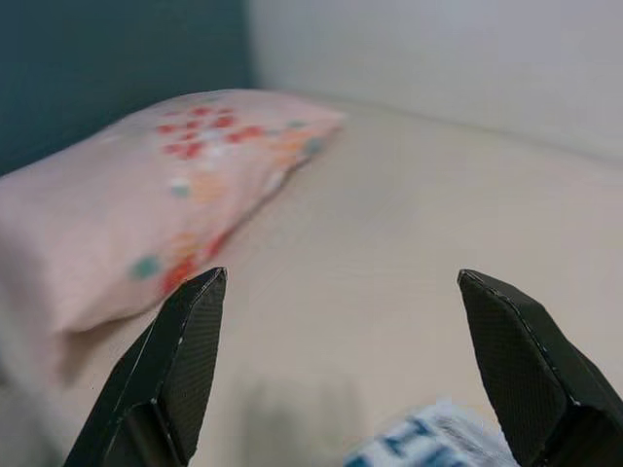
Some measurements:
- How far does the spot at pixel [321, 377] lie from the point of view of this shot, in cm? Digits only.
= 42.4
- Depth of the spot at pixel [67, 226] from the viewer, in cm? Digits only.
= 45.5
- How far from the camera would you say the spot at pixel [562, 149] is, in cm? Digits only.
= 79.9
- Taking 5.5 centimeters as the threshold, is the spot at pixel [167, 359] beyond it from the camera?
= yes
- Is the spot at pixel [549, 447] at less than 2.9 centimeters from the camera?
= no
